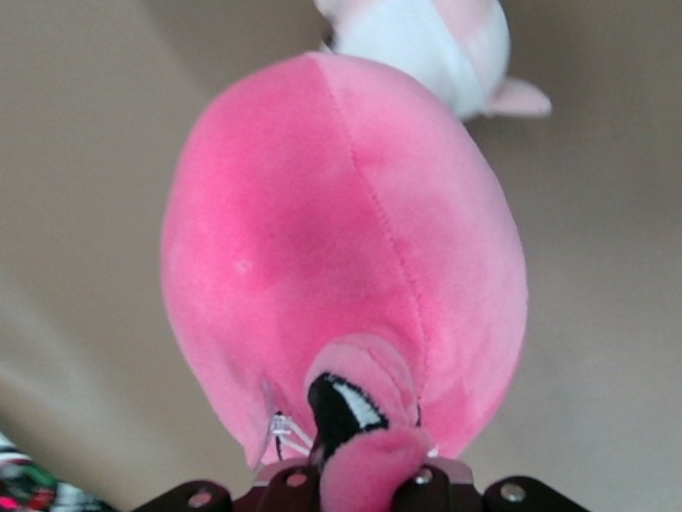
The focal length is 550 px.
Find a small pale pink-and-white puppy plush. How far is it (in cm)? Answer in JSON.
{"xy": [406, 0], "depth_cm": 28.1}
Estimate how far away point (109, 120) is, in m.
0.41
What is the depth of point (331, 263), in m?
0.16
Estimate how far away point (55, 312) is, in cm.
47.1
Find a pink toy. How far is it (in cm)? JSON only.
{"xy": [343, 257], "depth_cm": 16.3}
